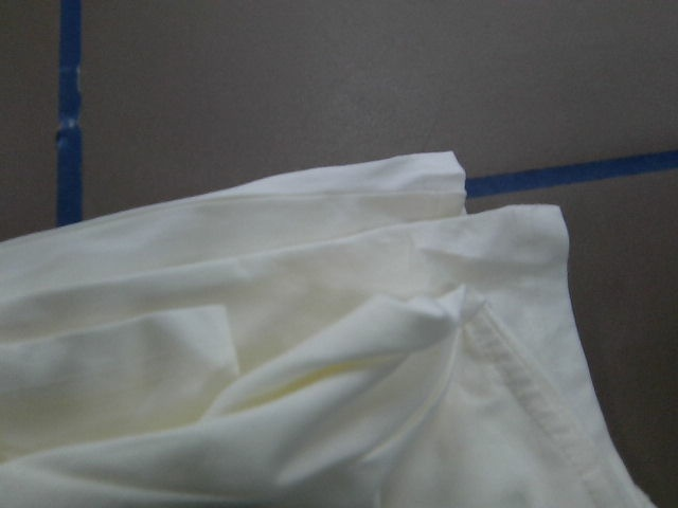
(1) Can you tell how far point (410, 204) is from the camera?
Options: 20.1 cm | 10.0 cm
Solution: 20.1 cm
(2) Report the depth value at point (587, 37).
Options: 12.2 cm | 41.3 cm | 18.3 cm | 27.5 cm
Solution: 27.5 cm
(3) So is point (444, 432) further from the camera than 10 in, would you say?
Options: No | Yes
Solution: No
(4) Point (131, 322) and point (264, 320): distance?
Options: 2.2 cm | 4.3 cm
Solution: 4.3 cm
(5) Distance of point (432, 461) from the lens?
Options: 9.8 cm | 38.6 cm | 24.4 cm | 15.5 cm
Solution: 15.5 cm
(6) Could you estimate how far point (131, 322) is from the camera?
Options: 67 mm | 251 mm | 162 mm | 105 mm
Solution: 162 mm
